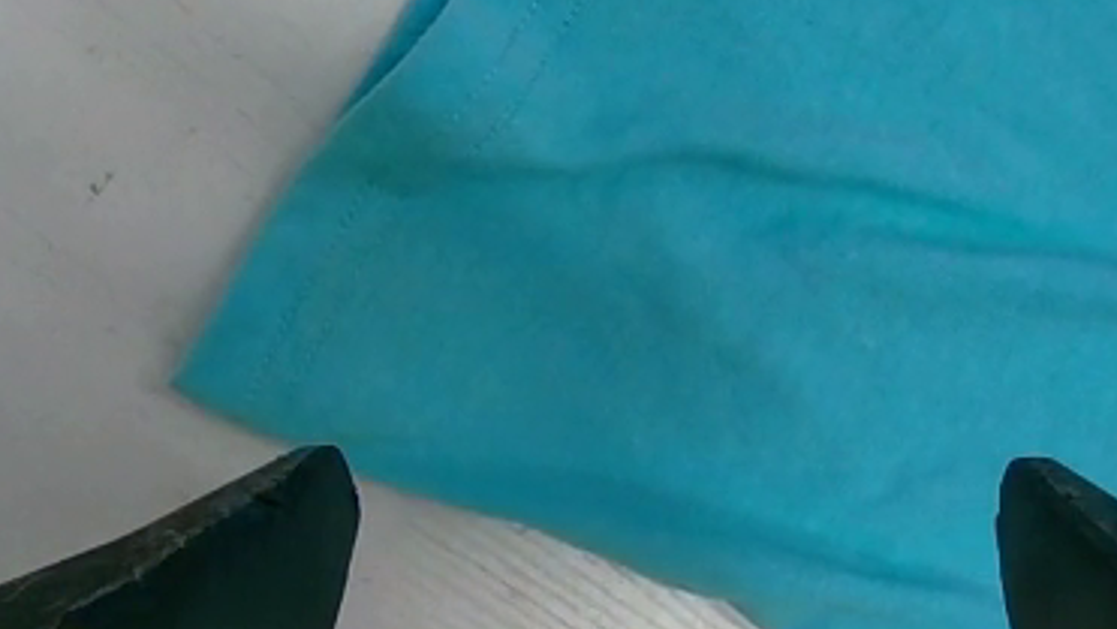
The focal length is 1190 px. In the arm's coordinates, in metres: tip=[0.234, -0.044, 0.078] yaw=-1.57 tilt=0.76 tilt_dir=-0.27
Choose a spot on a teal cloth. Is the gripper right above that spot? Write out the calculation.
Teal cloth: pixel (964, 49)
Going straight down, the gripper lands at: (596, 385)
Offset right in the picture ~ 0.067 m
Offset up in the picture ~ 0.060 m
Picture right, in the arm's axes = (cos(yaw), sin(yaw)) = (cos(-1.57), sin(-1.57)) = (0.001, -1.000)
Picture up, in the arm's axes = (-sin(yaw), cos(yaw)) = (1.000, 0.001)
Move = offset right * picture right + offset up * picture up = 0.067 * (0.001, -1.000) + 0.060 * (1.000, 0.001) = (0.060, -0.067) m
Goal = tip + move = (0.234, -0.044) + (0.060, -0.067) = (0.294, -0.111) m
Length of the move = sqrt(0.060**2 + (-0.067)**2) = 0.090 m
Lined up (within 0.02 m)? 0.090 >= 0.02, so no
